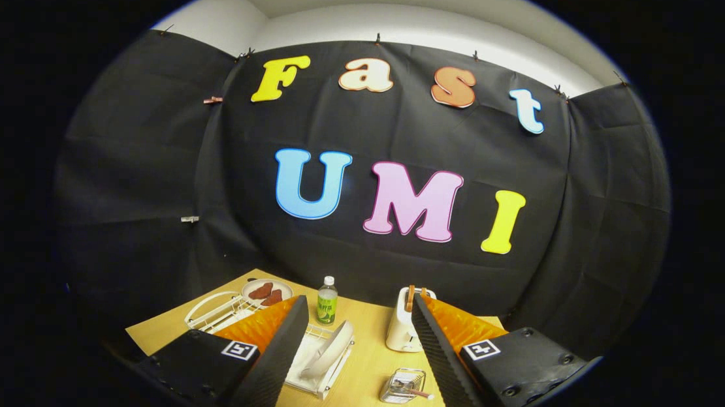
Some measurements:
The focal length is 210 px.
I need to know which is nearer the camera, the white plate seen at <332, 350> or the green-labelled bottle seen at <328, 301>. the white plate
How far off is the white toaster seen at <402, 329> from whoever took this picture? about 450 millimetres
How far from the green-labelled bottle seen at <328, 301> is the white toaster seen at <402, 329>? about 230 millimetres
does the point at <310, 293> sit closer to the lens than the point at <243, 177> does yes
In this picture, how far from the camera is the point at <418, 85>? about 746 millimetres
